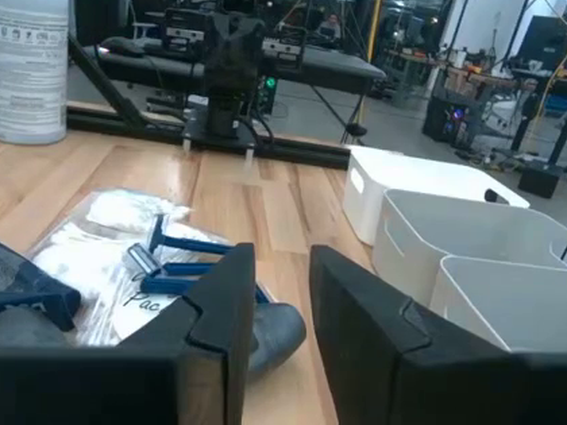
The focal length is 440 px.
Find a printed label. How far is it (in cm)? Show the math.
Pixel: (27, 62)
Edge pixels: (27, 11), (27, 134)
Apparent size = 134 - 11 = 123 px
Physical size ≈ 15.8 cm
Depth = focal length · physical size / apparent size = 440 · 15.8 / 123 = 56.5 cm
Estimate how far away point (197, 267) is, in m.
0.36
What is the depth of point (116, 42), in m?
1.11
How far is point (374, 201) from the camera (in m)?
0.48
